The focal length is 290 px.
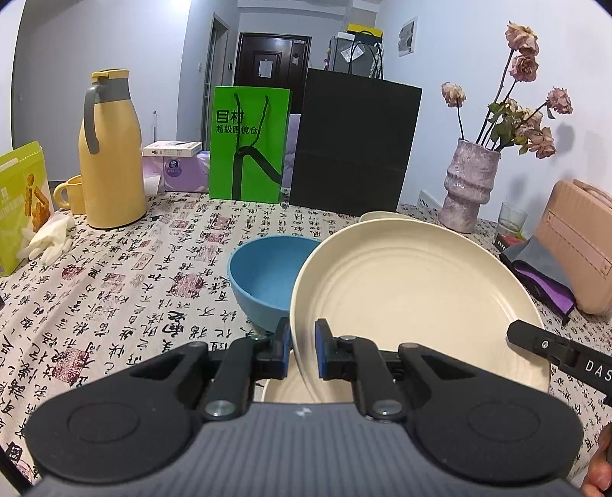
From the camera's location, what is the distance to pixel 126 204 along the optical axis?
49.1 centimetres

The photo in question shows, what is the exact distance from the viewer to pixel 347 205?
67.3cm

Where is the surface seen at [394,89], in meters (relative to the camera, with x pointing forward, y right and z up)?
(0.528, 0.198, 0.362)

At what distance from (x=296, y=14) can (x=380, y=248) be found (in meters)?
5.205

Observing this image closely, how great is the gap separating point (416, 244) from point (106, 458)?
24.8cm

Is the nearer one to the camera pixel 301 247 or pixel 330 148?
pixel 301 247

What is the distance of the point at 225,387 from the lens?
6.7 centimetres

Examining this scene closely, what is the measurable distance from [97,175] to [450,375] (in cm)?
59.1

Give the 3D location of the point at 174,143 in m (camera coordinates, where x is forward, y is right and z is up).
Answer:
(0.656, -0.342, 0.292)

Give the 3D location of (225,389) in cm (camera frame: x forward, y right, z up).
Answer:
(6.6, -2.0, -3.5)

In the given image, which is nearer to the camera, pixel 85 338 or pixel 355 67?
pixel 85 338

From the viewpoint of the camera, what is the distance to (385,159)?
60.5cm

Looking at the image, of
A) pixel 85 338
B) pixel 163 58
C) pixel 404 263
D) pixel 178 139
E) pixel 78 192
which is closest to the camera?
pixel 404 263

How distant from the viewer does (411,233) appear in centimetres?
23.5

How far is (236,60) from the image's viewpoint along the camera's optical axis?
3.951 m

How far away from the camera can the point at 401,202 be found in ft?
6.671

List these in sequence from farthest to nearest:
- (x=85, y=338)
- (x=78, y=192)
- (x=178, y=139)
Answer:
(x=178, y=139) > (x=78, y=192) > (x=85, y=338)

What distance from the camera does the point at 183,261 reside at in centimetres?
43.1

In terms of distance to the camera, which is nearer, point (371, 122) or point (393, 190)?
point (371, 122)

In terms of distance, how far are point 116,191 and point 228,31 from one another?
14.449 feet

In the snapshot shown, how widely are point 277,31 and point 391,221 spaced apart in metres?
5.123

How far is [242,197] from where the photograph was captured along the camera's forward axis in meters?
0.678

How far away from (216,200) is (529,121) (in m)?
0.831
